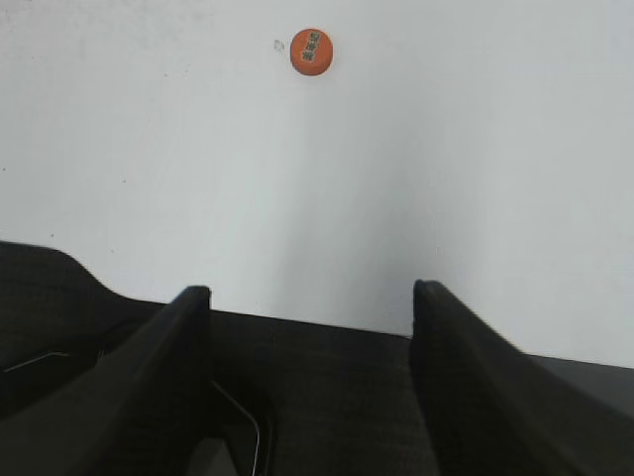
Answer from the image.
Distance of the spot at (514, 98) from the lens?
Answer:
About 0.336 m from the camera.
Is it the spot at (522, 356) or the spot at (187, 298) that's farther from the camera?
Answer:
Probably the spot at (187, 298).
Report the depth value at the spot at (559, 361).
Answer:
0.305 m, roughly.
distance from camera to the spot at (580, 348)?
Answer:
Somewhere near 0.306 m.
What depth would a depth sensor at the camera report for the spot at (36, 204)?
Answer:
0.313 m.
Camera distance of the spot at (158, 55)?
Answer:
Depth: 0.334 m.
